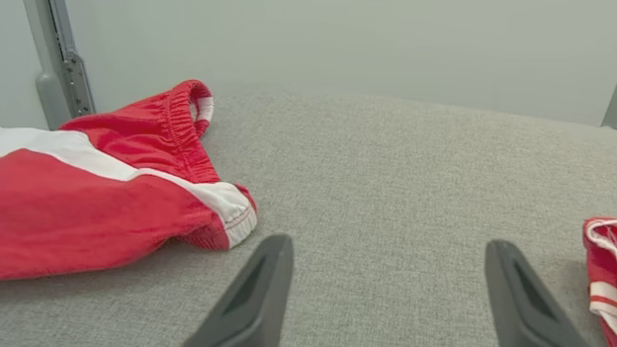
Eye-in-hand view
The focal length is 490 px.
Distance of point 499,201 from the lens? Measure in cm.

32.0 centimetres.

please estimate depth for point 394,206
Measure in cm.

31.3 centimetres.

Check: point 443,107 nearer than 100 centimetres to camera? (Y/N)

Y.

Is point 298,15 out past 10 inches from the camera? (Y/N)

Y.

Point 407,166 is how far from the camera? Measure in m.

0.360 metres.

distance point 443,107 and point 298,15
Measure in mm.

438 millimetres.

